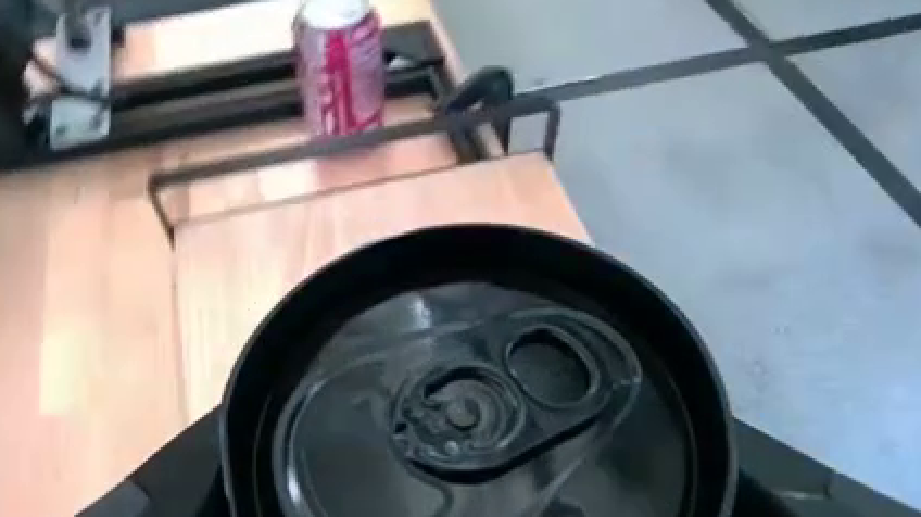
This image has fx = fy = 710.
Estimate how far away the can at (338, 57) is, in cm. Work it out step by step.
True size: about 6.0 cm
Opposite edges: (296, 63), (380, 53)
Apparent size = sqrt((380 - 296)^2 + (63 - 53)^2) = 85 px
Depth = focal length * true size / apparent size = 710 * 6.0 / 85 = 50.1 cm
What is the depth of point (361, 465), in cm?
7.7
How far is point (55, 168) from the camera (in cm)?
61.4
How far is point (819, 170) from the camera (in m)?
1.56
